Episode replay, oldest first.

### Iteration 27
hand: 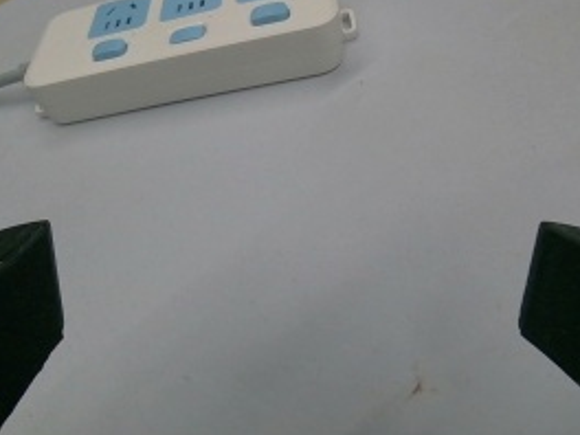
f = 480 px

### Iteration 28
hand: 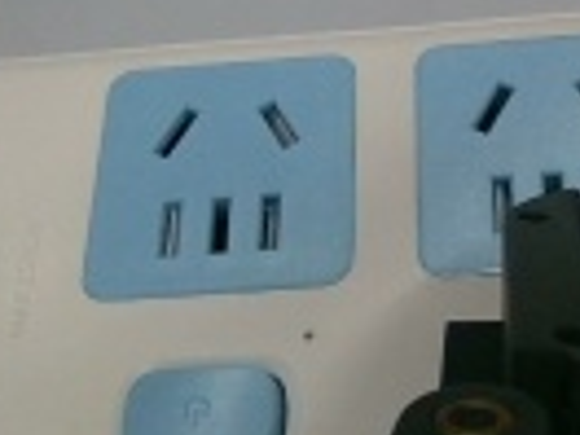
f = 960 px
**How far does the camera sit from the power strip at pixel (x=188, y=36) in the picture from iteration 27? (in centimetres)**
23.3

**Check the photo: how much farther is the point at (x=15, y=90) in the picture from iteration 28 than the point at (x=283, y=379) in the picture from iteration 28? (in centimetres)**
3.1

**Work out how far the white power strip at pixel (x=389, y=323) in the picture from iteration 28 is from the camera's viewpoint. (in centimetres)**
11.3

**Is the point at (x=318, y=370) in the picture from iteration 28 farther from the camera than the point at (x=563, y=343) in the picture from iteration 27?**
yes

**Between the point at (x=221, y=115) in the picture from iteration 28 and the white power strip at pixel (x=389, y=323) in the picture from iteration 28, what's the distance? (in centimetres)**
3.8

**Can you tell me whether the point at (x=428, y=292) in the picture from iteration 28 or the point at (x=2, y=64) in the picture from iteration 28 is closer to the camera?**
point at (x=428, y=292) in the picture from iteration 28

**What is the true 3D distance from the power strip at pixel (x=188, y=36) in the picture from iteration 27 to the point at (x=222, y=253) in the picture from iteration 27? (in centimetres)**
11.5

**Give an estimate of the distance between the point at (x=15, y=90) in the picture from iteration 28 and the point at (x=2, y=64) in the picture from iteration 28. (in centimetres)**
0.6

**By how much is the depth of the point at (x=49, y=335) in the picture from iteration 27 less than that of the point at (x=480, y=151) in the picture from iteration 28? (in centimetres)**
3.7

